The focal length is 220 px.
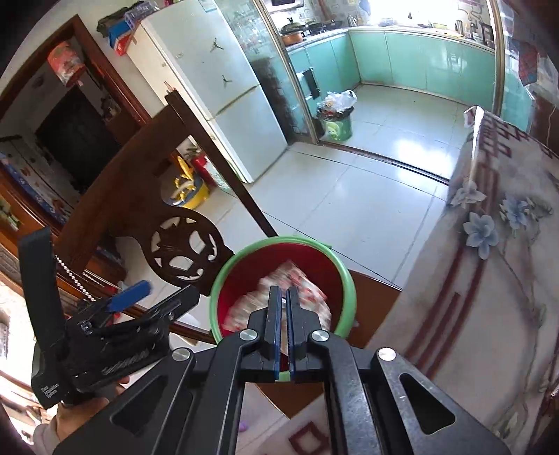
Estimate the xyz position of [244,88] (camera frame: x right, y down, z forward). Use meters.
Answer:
(-0.233, -0.976, 1.163)

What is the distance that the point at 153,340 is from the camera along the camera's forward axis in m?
0.103

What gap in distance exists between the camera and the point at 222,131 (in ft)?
4.008

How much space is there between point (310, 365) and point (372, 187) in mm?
1288

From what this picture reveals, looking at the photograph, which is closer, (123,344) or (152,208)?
(123,344)

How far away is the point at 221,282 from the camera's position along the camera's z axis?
37.9 centimetres

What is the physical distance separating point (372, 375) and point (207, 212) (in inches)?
67.27

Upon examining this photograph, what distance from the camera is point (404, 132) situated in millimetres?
1335

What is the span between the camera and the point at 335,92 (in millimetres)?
1795

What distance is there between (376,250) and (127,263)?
2223 mm

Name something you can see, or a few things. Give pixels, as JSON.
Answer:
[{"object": "flowered cloth", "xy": [489, 280]}]

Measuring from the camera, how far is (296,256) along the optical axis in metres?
0.406

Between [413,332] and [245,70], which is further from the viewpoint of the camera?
[245,70]

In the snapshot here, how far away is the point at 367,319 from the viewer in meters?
0.467

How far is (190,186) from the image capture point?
5.327ft

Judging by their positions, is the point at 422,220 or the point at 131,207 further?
the point at 422,220

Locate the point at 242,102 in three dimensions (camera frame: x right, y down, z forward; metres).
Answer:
(-0.243, -0.882, 1.209)

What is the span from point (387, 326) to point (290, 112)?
1714 millimetres
